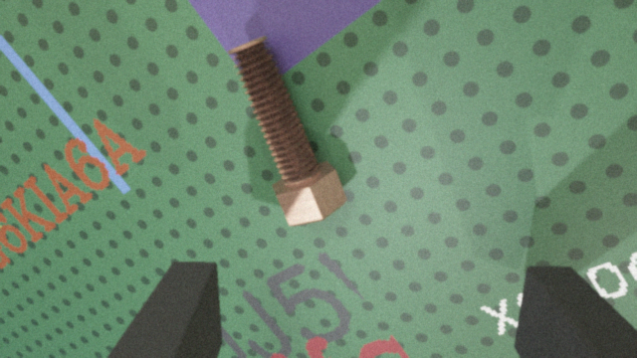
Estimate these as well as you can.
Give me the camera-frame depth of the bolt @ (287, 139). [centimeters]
approximately 11.5 centimeters

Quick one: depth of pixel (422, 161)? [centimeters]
approximately 12.0 centimeters

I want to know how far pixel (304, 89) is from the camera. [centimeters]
approximately 12.1 centimeters

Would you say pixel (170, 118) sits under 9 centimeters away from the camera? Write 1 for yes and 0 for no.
0

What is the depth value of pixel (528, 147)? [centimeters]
approximately 11.2 centimeters

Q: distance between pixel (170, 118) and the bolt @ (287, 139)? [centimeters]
approximately 4.0 centimeters

